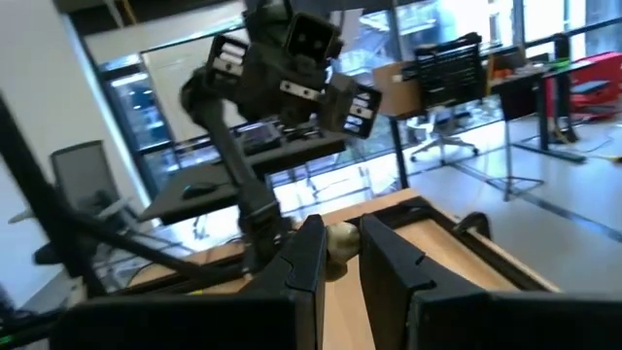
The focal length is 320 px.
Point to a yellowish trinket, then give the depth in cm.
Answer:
[340, 241], 10.1 cm

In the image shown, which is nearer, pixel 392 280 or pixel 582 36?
pixel 392 280

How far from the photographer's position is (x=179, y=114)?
3.050 metres

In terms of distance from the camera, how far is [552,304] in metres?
0.035

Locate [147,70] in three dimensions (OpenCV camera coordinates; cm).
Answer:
(-159.8, -98.2, 293.6)

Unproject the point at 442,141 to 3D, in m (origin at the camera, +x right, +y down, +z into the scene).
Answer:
(1.370, -0.362, 3.412)

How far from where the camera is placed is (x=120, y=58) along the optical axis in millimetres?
3147

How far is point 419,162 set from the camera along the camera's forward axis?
348.8 cm

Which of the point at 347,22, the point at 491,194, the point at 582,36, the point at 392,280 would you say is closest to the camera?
the point at 392,280

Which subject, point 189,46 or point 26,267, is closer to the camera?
point 26,267

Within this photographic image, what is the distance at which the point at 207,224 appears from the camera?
3188mm

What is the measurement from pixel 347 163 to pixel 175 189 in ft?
8.466

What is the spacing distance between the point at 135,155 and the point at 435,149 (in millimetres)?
3371

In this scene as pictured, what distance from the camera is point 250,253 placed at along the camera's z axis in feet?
2.304

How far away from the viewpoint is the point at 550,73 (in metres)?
2.412

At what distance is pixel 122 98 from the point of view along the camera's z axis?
3277mm

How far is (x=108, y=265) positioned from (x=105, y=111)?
1741 mm

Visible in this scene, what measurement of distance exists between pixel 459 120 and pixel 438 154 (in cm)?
41.8
